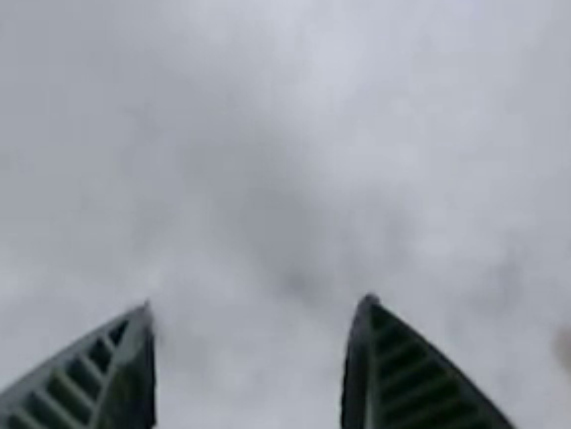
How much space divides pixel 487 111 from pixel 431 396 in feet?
0.16

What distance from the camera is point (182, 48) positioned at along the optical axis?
132 mm

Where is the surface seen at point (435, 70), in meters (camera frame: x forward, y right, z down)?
(0.135, 0.022, -0.022)

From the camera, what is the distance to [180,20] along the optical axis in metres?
0.13

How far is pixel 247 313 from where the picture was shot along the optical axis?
0.14 metres

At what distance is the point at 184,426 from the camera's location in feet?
0.47

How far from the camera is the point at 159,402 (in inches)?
5.55

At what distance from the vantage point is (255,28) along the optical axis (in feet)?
0.43

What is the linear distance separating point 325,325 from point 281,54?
0.140 feet

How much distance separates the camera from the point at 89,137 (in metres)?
0.13

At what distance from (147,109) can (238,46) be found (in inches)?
0.66

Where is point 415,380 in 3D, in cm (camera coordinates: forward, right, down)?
(11.1, 1.6, 2.0)

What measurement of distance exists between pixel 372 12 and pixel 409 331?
0.155 feet

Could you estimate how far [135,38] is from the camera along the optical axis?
0.431 ft

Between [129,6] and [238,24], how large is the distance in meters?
0.02

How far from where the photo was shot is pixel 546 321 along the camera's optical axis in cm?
14.4

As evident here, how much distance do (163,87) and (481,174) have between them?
0.05 meters

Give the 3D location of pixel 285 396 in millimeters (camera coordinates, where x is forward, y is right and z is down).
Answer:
(144, 0, 29)
